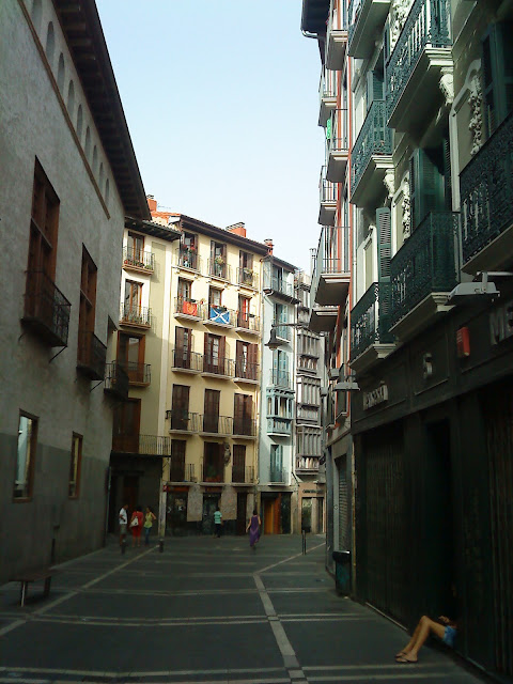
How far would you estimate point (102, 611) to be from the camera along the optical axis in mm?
13375

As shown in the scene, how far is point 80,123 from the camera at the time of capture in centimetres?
2270

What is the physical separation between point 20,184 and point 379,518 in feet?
32.8

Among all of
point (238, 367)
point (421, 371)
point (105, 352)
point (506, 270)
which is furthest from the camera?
point (238, 367)

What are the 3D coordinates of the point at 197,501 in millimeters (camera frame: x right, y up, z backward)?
(-3665, -9873, -46344)

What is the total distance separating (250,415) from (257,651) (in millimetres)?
41598

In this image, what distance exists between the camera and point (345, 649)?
10.1 m

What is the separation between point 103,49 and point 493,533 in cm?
1846

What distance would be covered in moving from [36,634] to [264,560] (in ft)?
55.9

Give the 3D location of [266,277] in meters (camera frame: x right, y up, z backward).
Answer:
(0.74, 4.69, -54.44)

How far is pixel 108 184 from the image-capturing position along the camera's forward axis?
2806 centimetres

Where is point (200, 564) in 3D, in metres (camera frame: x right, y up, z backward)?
(-1.86, -7.39, -24.86)

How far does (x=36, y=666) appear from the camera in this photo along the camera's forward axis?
888 cm

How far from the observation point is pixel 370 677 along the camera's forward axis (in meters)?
8.59

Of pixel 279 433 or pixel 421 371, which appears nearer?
pixel 421 371

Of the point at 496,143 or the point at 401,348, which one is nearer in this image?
the point at 496,143

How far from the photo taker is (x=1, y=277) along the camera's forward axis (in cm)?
1459

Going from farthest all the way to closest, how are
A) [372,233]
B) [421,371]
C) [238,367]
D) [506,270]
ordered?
[238,367] > [372,233] > [421,371] > [506,270]

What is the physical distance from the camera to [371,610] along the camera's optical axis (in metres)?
13.8

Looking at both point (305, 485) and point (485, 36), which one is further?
point (305, 485)

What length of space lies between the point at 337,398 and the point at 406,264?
31.9 feet

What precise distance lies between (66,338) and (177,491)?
27.9m

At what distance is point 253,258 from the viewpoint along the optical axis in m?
54.0
